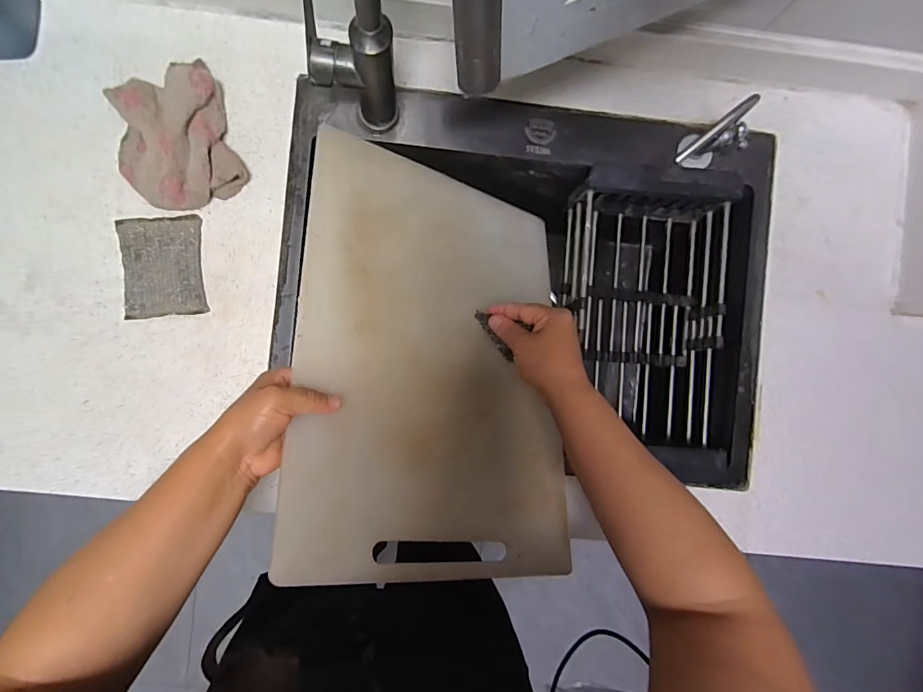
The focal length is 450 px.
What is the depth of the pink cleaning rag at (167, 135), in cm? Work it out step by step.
Endpoints: (167, 68), (210, 202)
Actual size ~ 15.9 cm
Size in pixels = sqrt((210 - 167)**2 + (202 - 68)**2) = 141 px
Distance from the camera = focal length * actual size / size in pixels = 450 * 15.9 / 141 = 50.7 cm
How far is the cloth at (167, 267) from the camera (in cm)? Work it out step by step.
Endpoints: (157, 217), (166, 316)
Actual size ~ 11.4 cm
Size in pixels = sqrt((166 - 157)**2 + (316 - 217)**2) = 99 px
Distance from the camera = focal length * actual size / size in pixels = 450 * 11.4 / 99 = 51.8 cm
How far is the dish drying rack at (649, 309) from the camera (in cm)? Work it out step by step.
Endpoints: (669, 171), (640, 436)
Actual size ~ 35.1 cm
Size in pixels = sqrt((669 - 640)**2 + (436 - 171)**2) = 267 px
Distance from the camera = focal length * actual size / size in pixels = 450 * 35.1 / 267 = 59.2 cm
